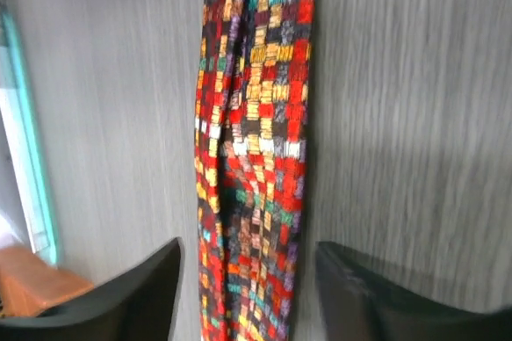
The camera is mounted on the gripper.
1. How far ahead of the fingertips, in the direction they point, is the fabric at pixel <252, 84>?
4.8 cm.
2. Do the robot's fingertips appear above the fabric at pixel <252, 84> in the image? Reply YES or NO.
NO.
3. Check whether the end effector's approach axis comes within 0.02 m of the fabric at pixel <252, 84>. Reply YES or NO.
NO.
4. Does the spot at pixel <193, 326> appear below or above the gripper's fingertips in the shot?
Below.
